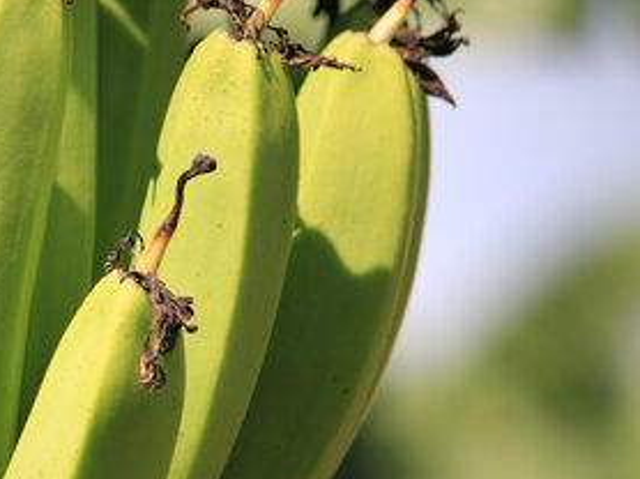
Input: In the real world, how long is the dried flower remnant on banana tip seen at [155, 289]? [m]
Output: I make the dried flower remnant on banana tip seen at [155, 289] about 0.053 meters.
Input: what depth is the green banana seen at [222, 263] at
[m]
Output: The camera is 0.542 meters from the green banana seen at [222, 263].
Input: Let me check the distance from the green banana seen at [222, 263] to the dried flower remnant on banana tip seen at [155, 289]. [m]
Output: Roughly 0.034 meters.
